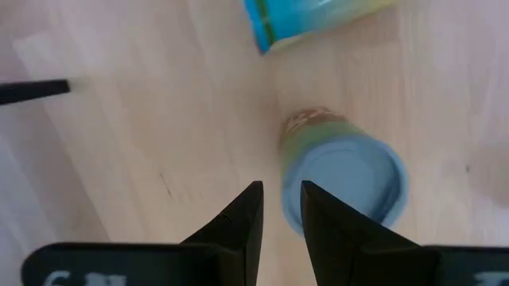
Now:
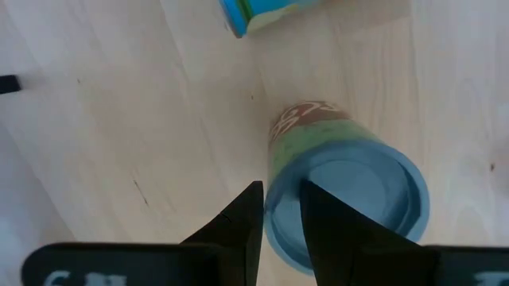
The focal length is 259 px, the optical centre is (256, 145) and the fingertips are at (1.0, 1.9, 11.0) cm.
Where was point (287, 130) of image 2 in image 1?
[296, 129]
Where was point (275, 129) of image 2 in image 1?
[285, 129]
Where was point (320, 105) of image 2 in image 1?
[324, 110]
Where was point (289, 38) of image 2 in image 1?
[301, 57]
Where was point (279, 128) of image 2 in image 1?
[289, 127]
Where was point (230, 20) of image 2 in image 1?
[257, 43]
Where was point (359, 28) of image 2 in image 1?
[358, 49]
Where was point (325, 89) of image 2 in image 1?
[328, 98]
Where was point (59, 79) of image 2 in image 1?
[102, 84]
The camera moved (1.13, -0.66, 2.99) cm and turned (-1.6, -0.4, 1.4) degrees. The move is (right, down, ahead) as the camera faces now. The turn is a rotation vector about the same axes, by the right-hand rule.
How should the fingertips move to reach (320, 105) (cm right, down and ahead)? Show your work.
In image 1: (324, 110)
Lens distortion: small
Corrected for the turn = (324, 110) rotated by (1.6, 0.4, -1.4) degrees = (325, 101)
Parallax in x = 325 − 320 = 5 px, too small to triangulate
Depth ≈ 15.8 cm
Right of the camera = (x − centre x) × depth ÷ focal length = (320 − 256) × 15.8 ÷ 259 = 3.9 cm
Down from the camera = (y − centre y) × depth ÷ focal length = (105 − 145) × 15.8 ÷ 259 = -2.4 cm
From the fingertips = (right, down, depth) − fingertips = (3.9, -2.4, 15.8) − (1.0, 1.9, 11.0) = (2.9, -4.3, 4.8) cm
Is that point where the fingertips would close? no
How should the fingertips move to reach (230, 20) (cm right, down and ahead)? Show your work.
In image 1: (257, 43)
Lens distortion: small
Corrected for the turn = (257, 43) rotated by (1.6, 0.4, -1.4) degrees = (256, 35)
Parallax in x = 256 − 230 = 26 px
Pixels from centre = 256 − 256 = 0 px
Depth = (focal length × move right − pixels from centre × move ahead) ÷ parallax = (259 × 1.13 − 0 × 2.99) ÷ 26 = (292.67 − 0) ÷ 26 = 292.67 ÷ 26 = 11.3 cm
Right of the camera = (x − centre x) × depth ÷ focal length = (230 − 256) × 11.3 ÷ 259 = -1.1 cm
Down from the camera = (y − centre y) × depth ÷ focal length = (20 − 145) × 11.3 ÷ 259 = -5.5 cm
From the fingertips = (right, down, depth) − fingertips = (-1.1, -5.5, 11.3) − (1.0, 1.9, 11.0) = (-2.1, -7.4, 0.3) cm
Is that point where the fingertips would close? no
